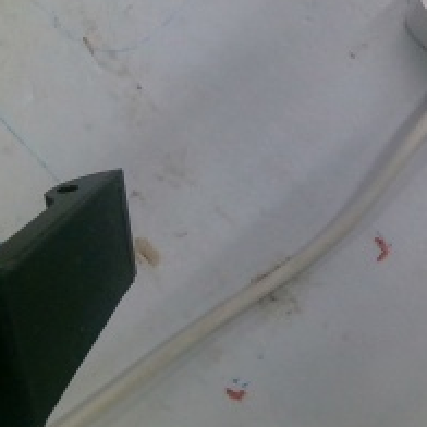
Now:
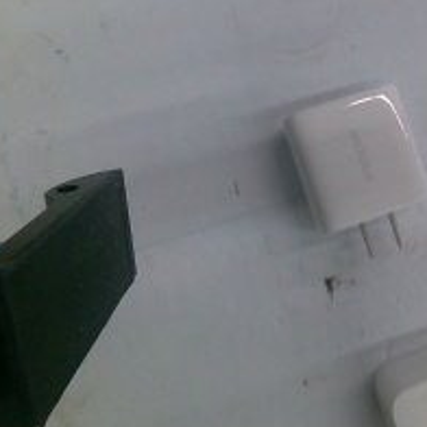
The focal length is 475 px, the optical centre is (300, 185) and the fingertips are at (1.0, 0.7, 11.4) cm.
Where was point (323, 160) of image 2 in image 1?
out of view
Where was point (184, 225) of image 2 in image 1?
out of view
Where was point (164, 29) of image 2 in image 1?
out of view
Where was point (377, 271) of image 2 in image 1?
out of view
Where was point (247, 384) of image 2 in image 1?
[307, 76]
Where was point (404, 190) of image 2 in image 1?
out of view
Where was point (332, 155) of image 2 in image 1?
out of view
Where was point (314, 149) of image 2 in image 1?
out of view
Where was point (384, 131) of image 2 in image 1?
out of view
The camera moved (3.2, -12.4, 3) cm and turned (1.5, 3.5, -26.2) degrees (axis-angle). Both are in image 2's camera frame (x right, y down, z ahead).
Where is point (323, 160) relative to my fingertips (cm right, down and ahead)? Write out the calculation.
Match in image 1: out of view, so can't triangulate
Depth by eye ≈ 17.7 cm
Right of the camera = (x − centre x) × depth ÷ focal length = (323 − 300) × 17.7 ÷ 475 = 0.9 cm
Down from the camera = (y − centre y) × depth ÷ focal length = (160 − 185) × 17.7 ÷ 475 = -0.9 cm
From the fingertips = (right, down, depth) − fingertips = (0.9, -0.9, 17.7) − (1.0, 0.7, 11.4) = (-0.1, -1.6, 6.3) cm
Would the fingertips close on that exact spot? no
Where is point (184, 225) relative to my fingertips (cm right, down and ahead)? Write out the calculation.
Match in image 1: out of view, so can't triangulate
Depth by eye ≈ 19.8 cm
Right of the camera = (x − centre x) × depth ÷ focal length = (184 − 300) × 19.8 ÷ 475 = -4.8 cm
Down from the camera = (y − centre y) × depth ÷ focal length = (225 − 185) × 19.8 ÷ 475 = 1.7 cm
From the fingertips = (right, down, depth) − fingertips = (-4.8, 1.7, 19.8) − (1.0, 0.7, 11.4) = (-5.8, 1.0, 8.4) cm
Would the fingertips close on that exact spot? no
